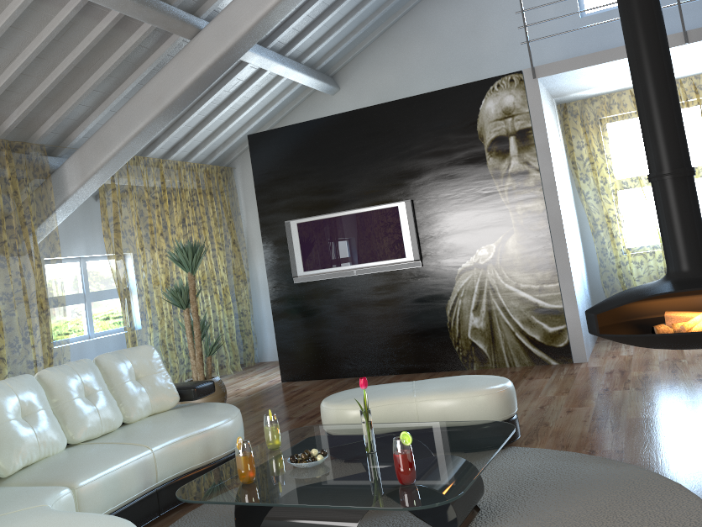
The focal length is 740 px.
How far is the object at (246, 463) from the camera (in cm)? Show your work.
Edge pixels: (241, 437), (247, 484)
Physical span ≈ 19.2 cm
Span in pixels = √((247 − 241)² + (484 − 437)²) = 47 px
Depth = focal length × physical span / span in pixels = 740 × 19.2 / 47 = 302.3 cm
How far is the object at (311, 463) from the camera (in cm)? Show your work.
Edge pixels: (288, 462), (327, 457)
Physical span ≈ 17.1 cm
Span in pixels = √((327 − 288)² + (462 − 457)²) = 39 px
Depth = focal length × physical span / span in pixels = 740 × 17.1 / 39 = 324.5 cm
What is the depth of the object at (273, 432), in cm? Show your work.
Edge pixels: (269, 409), (274, 449)
Physical span ≈ 19.3 cm
Span in pixels = √((274 − 269)² + (449 − 409)²) = 40 px
Depth = focal length × physical span / span in pixels = 740 × 19.3 / 40 = 357.1 cm
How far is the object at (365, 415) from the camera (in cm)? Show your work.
Edge pixels: (360, 377), (370, 453)
Physical span ≈ 33.5 cm
Span in pixels = √((370 − 360)² + (453 − 377)²) = 77 px
Depth = focal length × physical span / span in pixels = 740 × 33.5 / 77 = 321.9 cm
